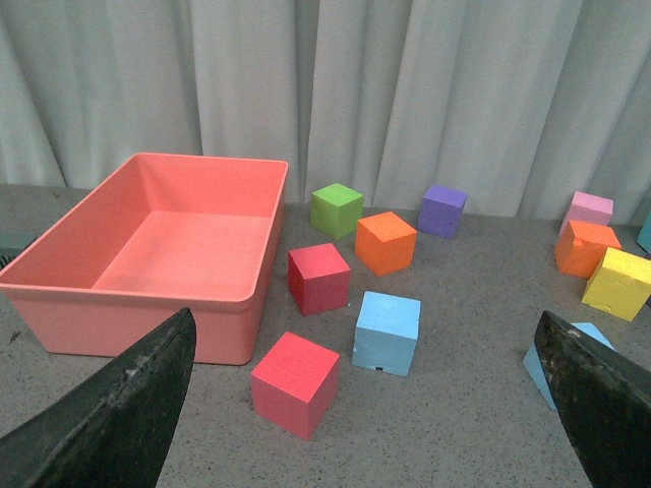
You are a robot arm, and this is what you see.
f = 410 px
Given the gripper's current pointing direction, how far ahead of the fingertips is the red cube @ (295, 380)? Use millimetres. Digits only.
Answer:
169
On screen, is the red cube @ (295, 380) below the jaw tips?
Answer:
yes
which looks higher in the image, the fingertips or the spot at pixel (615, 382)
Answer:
the fingertips
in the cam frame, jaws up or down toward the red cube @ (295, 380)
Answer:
down
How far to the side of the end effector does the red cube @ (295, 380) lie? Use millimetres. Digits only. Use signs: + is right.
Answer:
-35
